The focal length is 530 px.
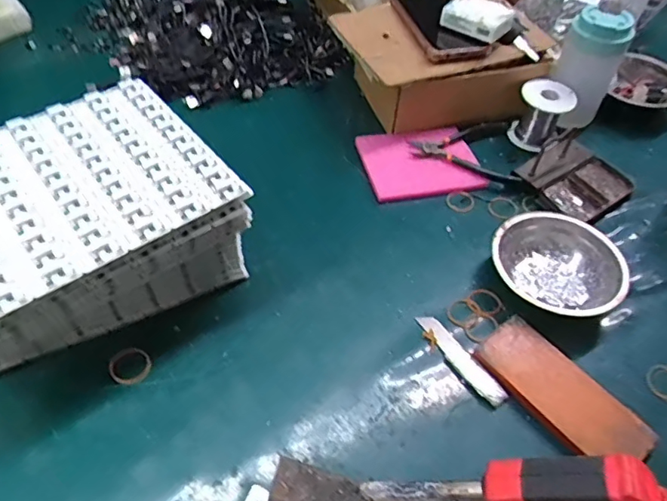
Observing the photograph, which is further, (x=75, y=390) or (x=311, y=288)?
(x=311, y=288)

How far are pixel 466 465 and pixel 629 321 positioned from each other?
225 mm

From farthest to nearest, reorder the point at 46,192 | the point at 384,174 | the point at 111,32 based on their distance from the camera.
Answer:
the point at 111,32
the point at 384,174
the point at 46,192

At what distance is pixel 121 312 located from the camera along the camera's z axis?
0.488 metres

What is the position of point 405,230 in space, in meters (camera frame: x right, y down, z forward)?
(0.080, -0.022, 0.585)

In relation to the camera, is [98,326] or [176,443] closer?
[176,443]

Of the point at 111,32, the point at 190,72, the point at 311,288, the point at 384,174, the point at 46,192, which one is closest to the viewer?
the point at 46,192

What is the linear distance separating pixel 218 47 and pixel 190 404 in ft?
1.622

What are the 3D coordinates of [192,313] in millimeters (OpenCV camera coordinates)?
(-137, 61, 512)

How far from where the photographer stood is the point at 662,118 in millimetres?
705

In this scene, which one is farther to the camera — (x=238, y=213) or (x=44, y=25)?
(x=44, y=25)

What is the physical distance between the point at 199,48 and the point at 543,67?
46.7 cm

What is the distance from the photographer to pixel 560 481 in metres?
0.284

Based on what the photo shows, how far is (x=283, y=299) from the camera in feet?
1.749

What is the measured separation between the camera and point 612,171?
642 mm

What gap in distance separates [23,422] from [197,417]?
0.141 m

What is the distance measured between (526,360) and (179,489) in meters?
0.310

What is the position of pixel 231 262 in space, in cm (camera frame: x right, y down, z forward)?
(-10.0, 1.2, 51.6)

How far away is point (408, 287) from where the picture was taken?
0.547 m

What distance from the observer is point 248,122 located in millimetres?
684

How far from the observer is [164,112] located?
0.493 m

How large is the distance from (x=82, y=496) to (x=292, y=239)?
301 mm

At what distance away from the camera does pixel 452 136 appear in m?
0.659
